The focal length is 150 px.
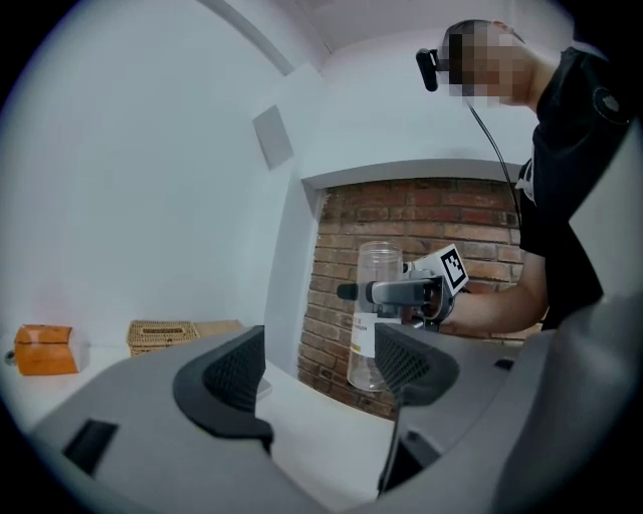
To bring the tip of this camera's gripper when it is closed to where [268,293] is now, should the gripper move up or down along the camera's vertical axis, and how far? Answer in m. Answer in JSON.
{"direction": "down", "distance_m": 0.070}

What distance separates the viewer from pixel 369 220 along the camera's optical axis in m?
0.547

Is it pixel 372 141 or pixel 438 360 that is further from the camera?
pixel 372 141

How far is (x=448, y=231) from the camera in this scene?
0.403 metres

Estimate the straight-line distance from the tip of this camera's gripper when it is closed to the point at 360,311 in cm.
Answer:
9.5

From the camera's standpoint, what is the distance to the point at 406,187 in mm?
493

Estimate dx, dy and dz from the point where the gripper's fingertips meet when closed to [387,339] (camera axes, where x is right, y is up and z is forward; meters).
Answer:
(0.028, 0.007, -0.036)

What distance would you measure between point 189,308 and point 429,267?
0.610 m

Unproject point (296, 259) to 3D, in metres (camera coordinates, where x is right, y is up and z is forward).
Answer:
(-0.096, -0.014, 0.579)

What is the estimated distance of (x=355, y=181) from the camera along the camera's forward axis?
1.737 ft

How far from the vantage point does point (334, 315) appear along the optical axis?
545 millimetres

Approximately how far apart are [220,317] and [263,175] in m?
0.580

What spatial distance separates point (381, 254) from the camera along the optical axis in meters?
0.201

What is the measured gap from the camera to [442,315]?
165mm

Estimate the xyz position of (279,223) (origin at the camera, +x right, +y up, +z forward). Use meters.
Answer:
(-0.142, 0.110, 0.495)

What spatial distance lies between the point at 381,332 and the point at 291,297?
52.1 cm

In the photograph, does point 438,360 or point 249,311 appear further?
point 249,311

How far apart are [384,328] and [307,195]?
60.7 centimetres

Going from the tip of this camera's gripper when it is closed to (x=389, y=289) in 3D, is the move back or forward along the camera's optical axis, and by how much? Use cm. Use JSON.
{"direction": "forward", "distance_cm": 4.1}

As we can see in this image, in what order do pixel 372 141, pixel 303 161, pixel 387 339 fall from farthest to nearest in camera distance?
pixel 303 161 → pixel 372 141 → pixel 387 339

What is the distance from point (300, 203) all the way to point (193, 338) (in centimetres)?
55.2

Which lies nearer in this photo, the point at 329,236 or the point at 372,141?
the point at 372,141

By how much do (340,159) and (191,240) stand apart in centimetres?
55.5

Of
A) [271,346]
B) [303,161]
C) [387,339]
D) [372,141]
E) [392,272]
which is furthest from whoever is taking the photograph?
[303,161]

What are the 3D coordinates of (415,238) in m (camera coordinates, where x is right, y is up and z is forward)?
(0.310, 0.058, 0.455)

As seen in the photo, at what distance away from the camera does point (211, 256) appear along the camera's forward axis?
1.410 ft

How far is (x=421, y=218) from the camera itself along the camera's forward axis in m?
0.453
